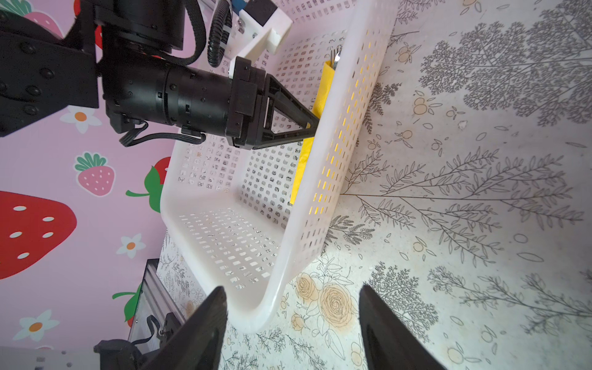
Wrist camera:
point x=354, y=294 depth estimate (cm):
20.5
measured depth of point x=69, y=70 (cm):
13.9
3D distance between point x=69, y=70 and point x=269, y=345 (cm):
31.6
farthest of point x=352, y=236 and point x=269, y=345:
point x=269, y=345
